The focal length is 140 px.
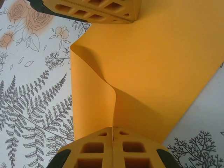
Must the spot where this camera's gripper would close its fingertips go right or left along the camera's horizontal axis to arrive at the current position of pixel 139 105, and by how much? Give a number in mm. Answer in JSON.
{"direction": "right", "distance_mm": 18}

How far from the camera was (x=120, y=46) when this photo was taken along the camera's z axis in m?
0.104

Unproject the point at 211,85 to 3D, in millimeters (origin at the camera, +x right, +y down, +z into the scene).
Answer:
(59, 1, 82)

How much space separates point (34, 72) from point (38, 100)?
30mm

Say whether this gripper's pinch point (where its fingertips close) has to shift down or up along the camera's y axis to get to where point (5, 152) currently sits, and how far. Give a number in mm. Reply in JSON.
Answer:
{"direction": "down", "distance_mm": 32}

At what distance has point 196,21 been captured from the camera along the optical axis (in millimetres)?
89

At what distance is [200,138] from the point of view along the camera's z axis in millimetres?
79

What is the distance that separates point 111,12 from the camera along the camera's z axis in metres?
0.085

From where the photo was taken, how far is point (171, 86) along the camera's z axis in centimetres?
8.7

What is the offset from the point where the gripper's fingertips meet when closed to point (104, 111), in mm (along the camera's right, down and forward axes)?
(-6, -14, 9)

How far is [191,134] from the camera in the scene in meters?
0.081

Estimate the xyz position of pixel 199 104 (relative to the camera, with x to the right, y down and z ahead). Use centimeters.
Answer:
(5.2, 1.2, 8.2)

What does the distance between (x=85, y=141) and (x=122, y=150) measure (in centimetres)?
2.0

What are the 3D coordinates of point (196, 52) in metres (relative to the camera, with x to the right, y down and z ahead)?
(0.052, -0.019, 0.086)

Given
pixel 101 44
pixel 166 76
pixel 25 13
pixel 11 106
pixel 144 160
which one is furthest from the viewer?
pixel 25 13

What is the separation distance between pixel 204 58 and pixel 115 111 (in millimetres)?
66

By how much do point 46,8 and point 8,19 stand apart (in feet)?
0.428

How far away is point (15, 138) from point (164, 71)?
0.145 meters

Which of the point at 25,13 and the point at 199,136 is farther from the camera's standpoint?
the point at 25,13

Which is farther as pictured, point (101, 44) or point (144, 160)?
point (101, 44)

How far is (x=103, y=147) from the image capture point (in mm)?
70

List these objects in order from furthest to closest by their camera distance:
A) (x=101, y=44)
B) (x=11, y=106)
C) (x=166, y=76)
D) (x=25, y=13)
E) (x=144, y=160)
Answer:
(x=25, y=13) → (x=11, y=106) → (x=101, y=44) → (x=166, y=76) → (x=144, y=160)

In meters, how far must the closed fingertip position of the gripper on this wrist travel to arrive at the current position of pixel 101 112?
0.018

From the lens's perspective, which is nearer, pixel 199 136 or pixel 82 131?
pixel 199 136

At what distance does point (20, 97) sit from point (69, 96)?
0.060 metres

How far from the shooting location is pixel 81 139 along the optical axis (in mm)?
74

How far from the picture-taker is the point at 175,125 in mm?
85
